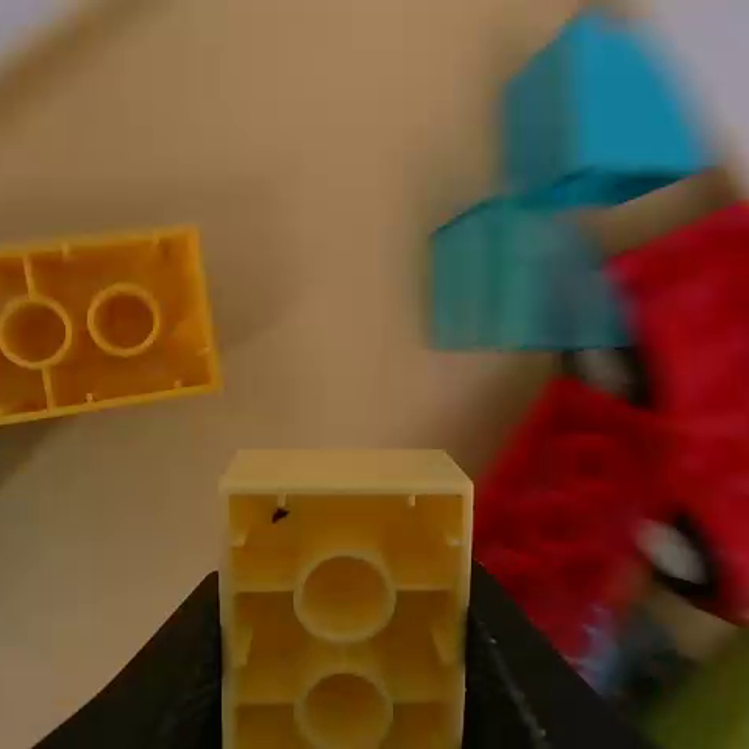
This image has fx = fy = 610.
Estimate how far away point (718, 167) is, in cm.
17.2
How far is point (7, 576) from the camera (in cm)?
13.9
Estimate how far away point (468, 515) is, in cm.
7.7
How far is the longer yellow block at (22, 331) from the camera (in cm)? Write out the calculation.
Actual size ~ 3.3 cm
Edges: (13, 250), (32, 420)
Size in the image = sqrt((32 - 13)**2 + (420 - 250)**2) = 171 px
Depth = focal length * actual size / size in the image = 610 * 3.3 / 171 = 11.8 cm
